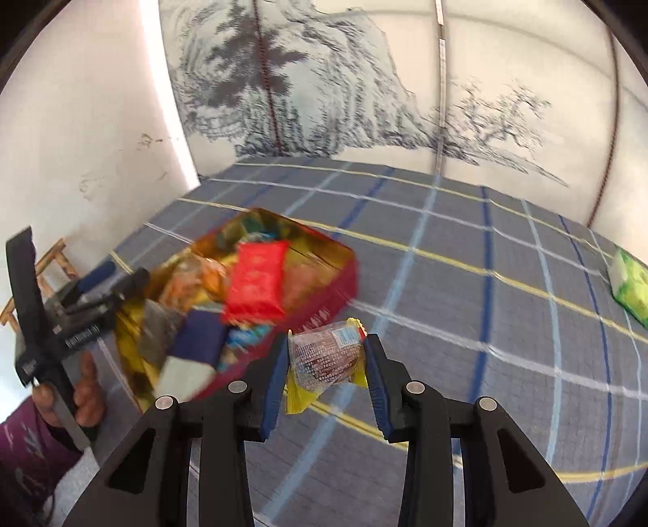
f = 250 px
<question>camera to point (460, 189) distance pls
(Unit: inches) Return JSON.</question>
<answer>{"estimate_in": 15.6}</answer>
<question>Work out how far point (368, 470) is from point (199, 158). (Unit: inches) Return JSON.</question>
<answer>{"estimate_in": 51.5}</answer>
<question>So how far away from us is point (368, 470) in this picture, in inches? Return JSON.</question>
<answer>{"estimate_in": 5.2}</answer>
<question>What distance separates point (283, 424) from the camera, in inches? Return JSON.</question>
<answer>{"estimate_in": 6.2}</answer>
